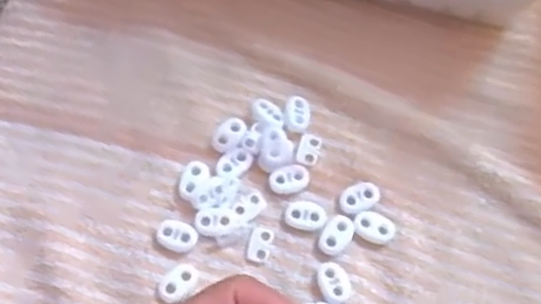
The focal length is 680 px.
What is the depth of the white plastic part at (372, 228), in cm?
36.6
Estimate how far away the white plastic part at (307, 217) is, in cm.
36.9
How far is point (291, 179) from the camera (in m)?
0.37
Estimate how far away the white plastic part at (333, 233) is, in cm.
36.5
